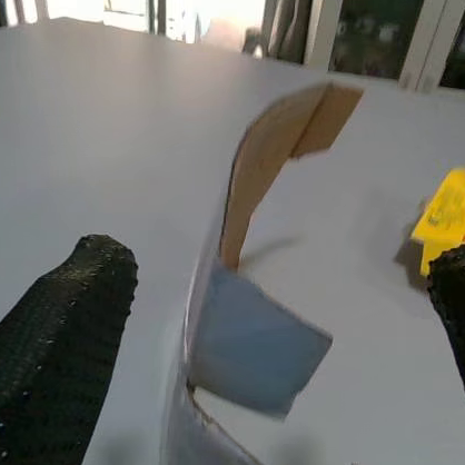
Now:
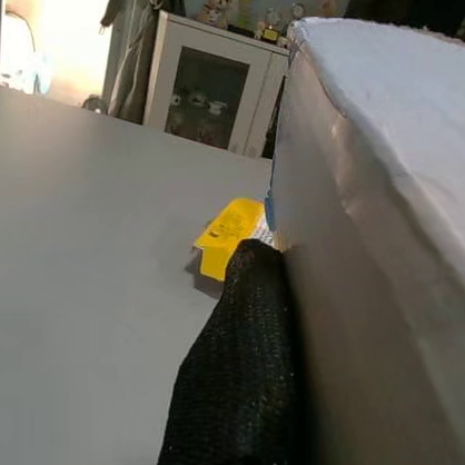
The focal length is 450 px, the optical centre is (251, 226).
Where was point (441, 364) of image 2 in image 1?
out of view
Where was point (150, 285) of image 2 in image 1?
[360, 286]
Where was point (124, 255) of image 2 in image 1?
[324, 244]
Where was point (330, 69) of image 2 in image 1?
out of view
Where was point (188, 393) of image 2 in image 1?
on the gripper
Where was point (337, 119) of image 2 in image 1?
out of view
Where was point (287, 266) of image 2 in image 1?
on the gripper
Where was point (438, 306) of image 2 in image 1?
out of view
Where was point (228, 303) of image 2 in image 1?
on the gripper
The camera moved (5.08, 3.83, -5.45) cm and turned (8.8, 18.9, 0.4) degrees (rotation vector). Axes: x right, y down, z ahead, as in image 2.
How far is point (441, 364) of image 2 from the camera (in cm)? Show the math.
Same point in image 1: out of view, so can't triangulate
Depth by eye ~ 5.2 cm
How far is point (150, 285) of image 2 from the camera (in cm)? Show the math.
Same point in image 1: (360, 286)
Lens distortion: small
Without the rotation = (360, 286) rotated by (-8.8, -18.9, -0.4) degrees = (211, 356)
Parallax in y = 356 - 285 = 71 px
Pixels from centre = 356 - 226 = 130 px
Depth = (focal length * move down - pixels from centre * move ahead) / parallax = (450 * 3.83 - 130 * (-5.45)) / 71 = (1723.5 - (-708.5)) / 71 = 2432 / 71 = 34.3 cm
